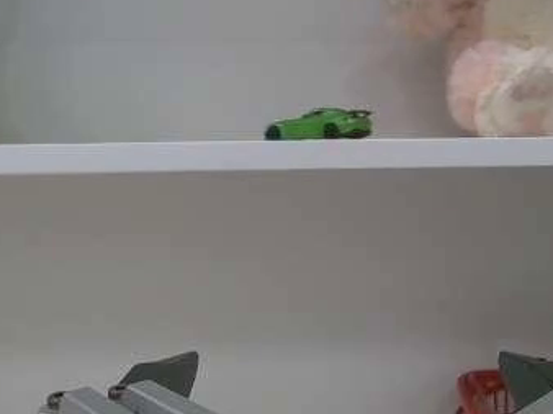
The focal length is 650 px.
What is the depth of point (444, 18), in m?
0.524
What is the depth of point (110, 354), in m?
0.646
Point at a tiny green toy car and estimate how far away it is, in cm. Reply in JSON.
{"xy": [326, 121], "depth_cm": 45.4}
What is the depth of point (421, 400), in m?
0.664
